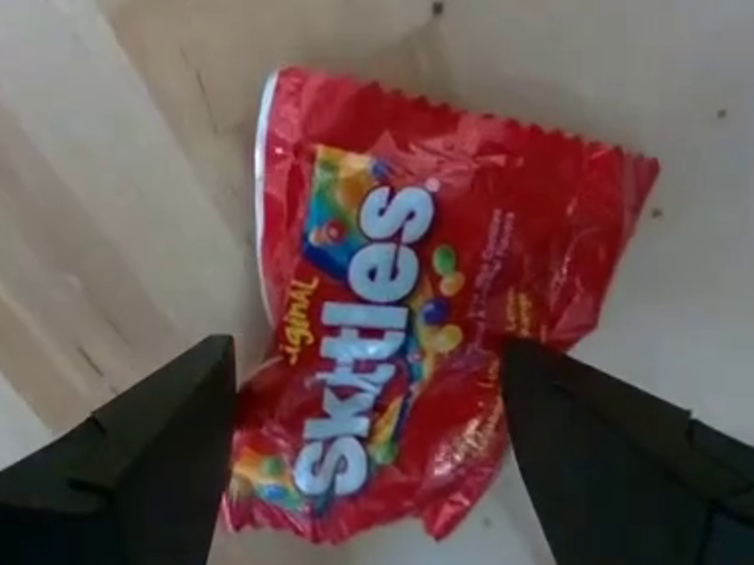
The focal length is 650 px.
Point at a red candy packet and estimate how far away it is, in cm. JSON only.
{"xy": [447, 216], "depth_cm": 10.3}
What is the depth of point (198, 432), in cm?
8.1
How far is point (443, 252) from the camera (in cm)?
10.4
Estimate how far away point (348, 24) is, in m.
0.100
